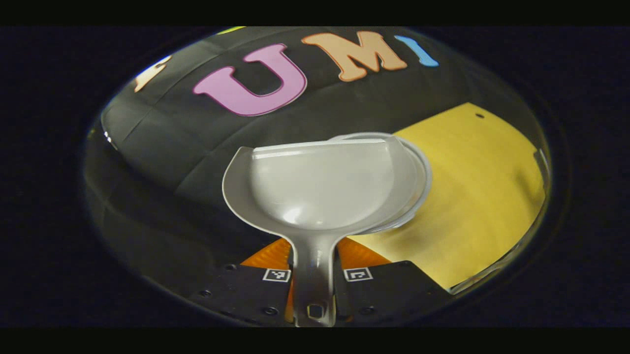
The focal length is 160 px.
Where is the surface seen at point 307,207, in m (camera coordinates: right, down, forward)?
(-0.006, 0.032, 0.159)

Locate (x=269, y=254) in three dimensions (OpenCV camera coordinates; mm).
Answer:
(-31, 58, 94)

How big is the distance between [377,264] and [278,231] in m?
0.081

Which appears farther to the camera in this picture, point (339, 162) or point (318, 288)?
point (339, 162)

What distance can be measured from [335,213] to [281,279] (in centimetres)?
10.0

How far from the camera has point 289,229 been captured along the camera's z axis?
0.135 meters

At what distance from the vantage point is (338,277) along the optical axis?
0.216 feet

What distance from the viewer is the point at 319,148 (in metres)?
0.188

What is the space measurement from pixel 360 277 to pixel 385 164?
14.6 centimetres

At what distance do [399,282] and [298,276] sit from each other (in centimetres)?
6.8

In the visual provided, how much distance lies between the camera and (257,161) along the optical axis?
0.193 metres

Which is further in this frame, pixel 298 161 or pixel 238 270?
pixel 298 161

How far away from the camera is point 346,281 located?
61 millimetres

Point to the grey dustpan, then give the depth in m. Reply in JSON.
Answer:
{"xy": [320, 189], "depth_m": 0.167}

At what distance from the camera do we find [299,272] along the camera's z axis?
3.68 inches

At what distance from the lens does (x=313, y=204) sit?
0.160 metres

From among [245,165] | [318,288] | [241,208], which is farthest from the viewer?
[245,165]

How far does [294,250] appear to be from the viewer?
0.328 ft
